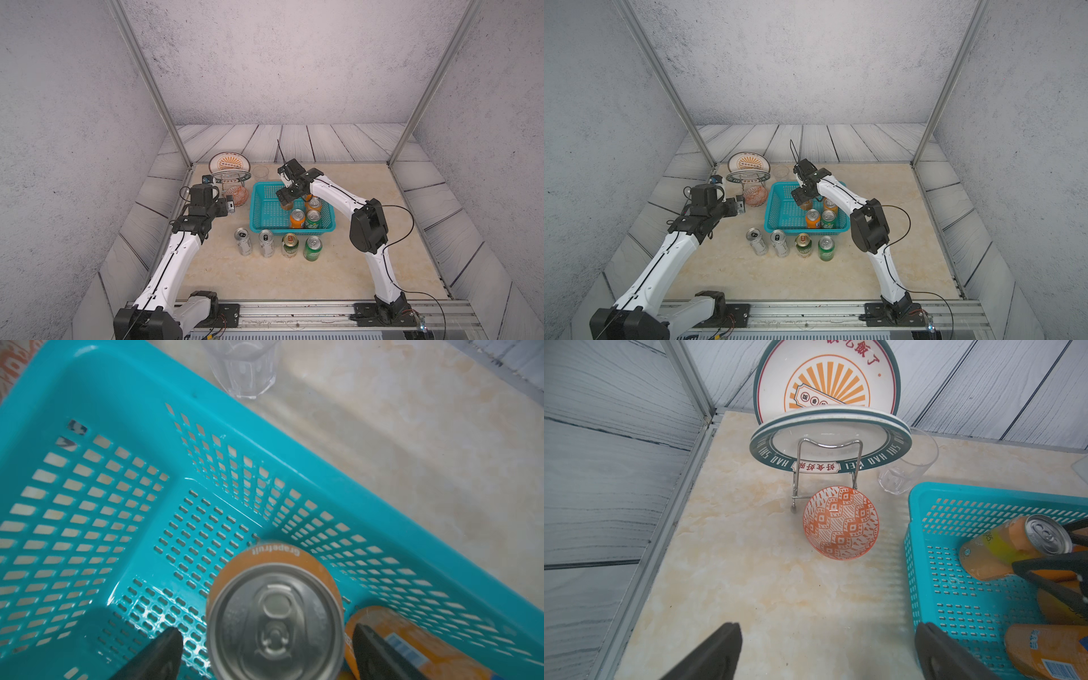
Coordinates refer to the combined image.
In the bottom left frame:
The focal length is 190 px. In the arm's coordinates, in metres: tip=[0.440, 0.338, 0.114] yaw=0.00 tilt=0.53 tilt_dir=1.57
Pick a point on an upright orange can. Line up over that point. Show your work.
Upright orange can: at (275, 613)
Where the gripper would land: (269, 628)
Gap right in the picture: about 0.003 m
Gap up in the picture: about 0.014 m
Picture right, in the arm's axes = (cos(yaw), sin(yaw)) = (cos(0.00), sin(0.00)) = (1.000, 0.000)
Picture up, in the arm's axes = (-sin(yaw), cos(yaw)) = (0.000, 1.000)
Move = gap right * picture right + gap up * picture up = 0.003 * (1.000, 0.000) + 0.014 * (0.000, 1.000) = (0.003, 0.014) m
New position = tip + move = (0.440, 0.338) + (0.003, 0.014) = (0.443, 0.352) m
Distance to move = sqrt(0.003^2 + 0.014^2) = 0.014 m
Already lined up (within 0.02 m)? 0.014 < 0.02, so yes
